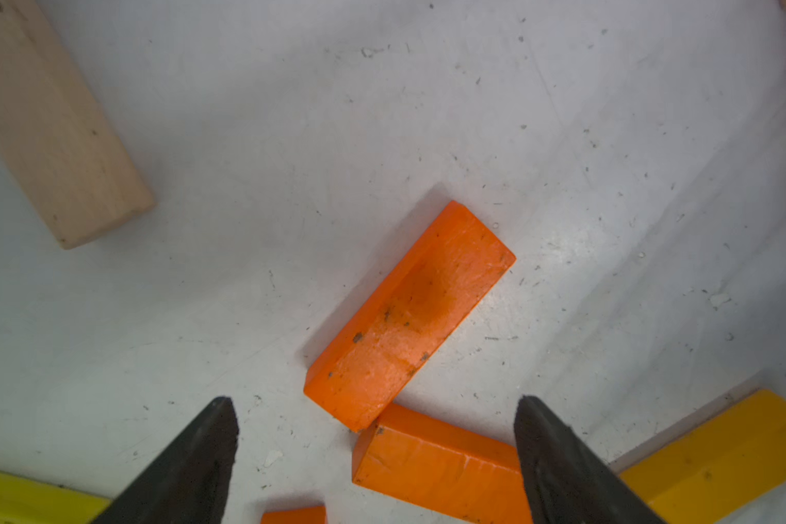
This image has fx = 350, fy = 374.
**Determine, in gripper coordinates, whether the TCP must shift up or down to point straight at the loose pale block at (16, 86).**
Up

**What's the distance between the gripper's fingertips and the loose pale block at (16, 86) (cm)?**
About 14.1 centimeters

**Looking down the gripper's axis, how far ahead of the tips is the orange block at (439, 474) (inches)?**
About 0.7 inches

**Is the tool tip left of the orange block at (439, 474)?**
Yes

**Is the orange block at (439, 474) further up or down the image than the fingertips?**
Down

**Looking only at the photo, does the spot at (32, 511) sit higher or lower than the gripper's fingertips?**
Lower

